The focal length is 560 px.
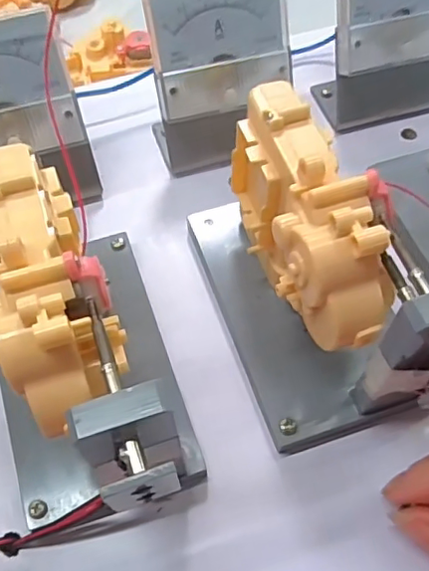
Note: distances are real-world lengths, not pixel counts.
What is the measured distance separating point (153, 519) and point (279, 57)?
8.46 inches

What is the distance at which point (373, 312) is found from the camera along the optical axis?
0.19 m

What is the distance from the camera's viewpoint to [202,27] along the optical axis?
0.27 meters

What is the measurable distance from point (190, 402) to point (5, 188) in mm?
108

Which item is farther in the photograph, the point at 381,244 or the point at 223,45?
the point at 223,45

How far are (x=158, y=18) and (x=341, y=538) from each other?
230 millimetres

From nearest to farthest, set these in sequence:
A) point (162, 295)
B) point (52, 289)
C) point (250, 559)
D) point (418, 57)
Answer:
point (52, 289)
point (250, 559)
point (162, 295)
point (418, 57)

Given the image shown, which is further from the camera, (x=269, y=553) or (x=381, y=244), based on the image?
(x=269, y=553)

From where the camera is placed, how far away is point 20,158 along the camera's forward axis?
0.650ft

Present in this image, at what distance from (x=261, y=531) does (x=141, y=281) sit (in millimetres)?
122

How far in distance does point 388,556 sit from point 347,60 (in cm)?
22.7

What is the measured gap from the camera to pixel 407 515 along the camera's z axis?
7.54 inches

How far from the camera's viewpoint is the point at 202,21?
26.6 centimetres

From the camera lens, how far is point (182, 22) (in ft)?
0.86

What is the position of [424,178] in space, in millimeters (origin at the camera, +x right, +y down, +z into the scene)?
(105, -52, 286)

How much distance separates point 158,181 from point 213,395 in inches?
4.77

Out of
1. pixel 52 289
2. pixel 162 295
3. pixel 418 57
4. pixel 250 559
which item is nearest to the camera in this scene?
pixel 52 289

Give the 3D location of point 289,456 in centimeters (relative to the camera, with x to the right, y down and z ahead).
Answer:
(3.0, 6.9, 21.9)

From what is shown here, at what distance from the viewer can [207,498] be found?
0.21 metres

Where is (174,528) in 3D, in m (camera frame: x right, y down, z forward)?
(-0.015, 0.093, 0.204)

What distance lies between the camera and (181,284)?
0.863 ft

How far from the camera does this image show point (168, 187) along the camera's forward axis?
29.4 cm

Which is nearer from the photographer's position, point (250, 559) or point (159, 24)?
point (250, 559)
